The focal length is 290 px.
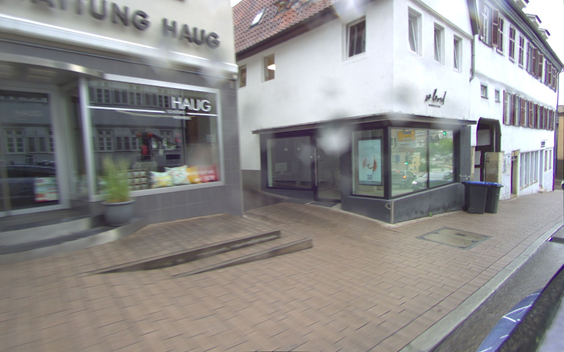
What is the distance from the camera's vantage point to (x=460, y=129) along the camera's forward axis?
404 inches

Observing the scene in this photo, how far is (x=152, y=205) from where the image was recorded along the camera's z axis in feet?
19.0

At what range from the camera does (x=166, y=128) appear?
8.97 meters

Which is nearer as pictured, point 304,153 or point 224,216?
point 224,216

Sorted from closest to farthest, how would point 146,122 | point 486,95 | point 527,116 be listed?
point 146,122 → point 486,95 → point 527,116

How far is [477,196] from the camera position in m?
9.70

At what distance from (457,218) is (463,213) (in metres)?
1.16

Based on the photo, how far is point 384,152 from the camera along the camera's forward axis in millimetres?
7471

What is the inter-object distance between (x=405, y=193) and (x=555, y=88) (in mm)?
23969

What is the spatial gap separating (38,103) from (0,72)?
1445 centimetres

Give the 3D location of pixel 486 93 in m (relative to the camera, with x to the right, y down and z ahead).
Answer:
(8.74, -3.19, 12.22)

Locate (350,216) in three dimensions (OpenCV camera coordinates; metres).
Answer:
(1.89, 1.12, 7.67)

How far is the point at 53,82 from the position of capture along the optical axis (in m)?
5.39

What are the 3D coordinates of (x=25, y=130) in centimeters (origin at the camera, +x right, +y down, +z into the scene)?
(-709, -113, 819)

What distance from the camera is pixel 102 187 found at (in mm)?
5004

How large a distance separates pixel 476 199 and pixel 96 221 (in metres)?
10.8

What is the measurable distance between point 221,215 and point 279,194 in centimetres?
414

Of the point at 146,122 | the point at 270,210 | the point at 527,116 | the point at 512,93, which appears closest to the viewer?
the point at 270,210

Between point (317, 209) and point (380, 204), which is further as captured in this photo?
point (317, 209)

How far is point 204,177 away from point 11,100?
20.8ft

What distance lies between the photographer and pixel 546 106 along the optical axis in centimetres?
2022

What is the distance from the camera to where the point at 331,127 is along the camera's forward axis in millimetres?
8571
